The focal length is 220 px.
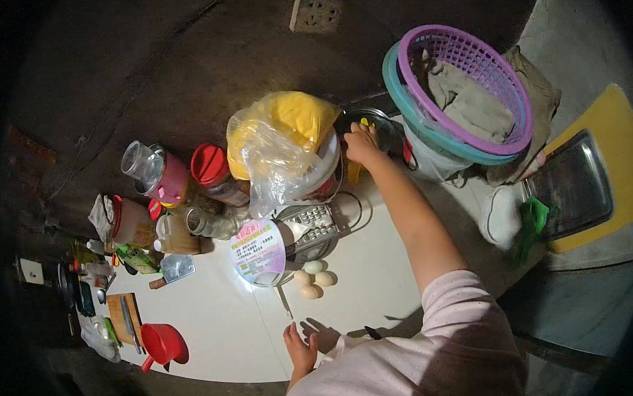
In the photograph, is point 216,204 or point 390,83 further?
point 216,204

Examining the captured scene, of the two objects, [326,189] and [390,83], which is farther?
[326,189]

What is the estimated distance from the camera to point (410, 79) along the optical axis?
293 mm

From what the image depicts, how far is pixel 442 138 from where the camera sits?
29.2 cm

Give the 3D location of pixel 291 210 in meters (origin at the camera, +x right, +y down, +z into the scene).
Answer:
(-0.070, 0.036, 0.607)

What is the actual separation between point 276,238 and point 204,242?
0.983 feet

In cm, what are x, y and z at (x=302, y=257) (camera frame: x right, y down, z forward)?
(-4.0, 16.3, 58.0)

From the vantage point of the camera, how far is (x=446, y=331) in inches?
6.48

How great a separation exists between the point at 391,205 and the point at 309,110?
25.6 centimetres

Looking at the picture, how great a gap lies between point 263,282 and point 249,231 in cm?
15.9

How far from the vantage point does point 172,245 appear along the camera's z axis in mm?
597

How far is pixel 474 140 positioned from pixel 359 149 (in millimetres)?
248

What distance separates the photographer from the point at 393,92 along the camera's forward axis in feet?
1.09

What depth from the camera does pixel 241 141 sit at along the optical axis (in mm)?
389

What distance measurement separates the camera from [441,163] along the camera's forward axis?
443 mm

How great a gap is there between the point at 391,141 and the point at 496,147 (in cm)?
32.7

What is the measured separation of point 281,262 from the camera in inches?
21.67

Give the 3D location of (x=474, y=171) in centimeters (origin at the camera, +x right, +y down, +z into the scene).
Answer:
(52.5, -8.5, 57.5)

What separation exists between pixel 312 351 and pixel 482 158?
1.811 ft

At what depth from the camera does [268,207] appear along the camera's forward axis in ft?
1.33
